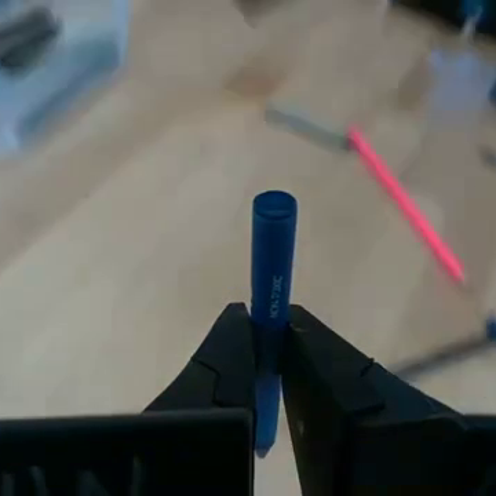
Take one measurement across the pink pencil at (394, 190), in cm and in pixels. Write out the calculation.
Actual size ≈ 16.2 cm
Edge pixels: (348, 130), (464, 280)
Size in the image = √((464 - 348)² + (280 - 130)²) = 190 px
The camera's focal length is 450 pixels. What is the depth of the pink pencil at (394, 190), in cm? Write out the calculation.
Depth = focal length × actual size / size in the image = 450 × 16.2 / 190 = 38.4 cm
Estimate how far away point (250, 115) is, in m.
0.399
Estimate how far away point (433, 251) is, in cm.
33.8
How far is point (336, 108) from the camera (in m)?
0.419
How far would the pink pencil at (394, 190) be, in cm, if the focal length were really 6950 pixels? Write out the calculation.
Depth = focal length × actual size / size in the image = 6950 × 16.2 / 190 = 592.6 cm
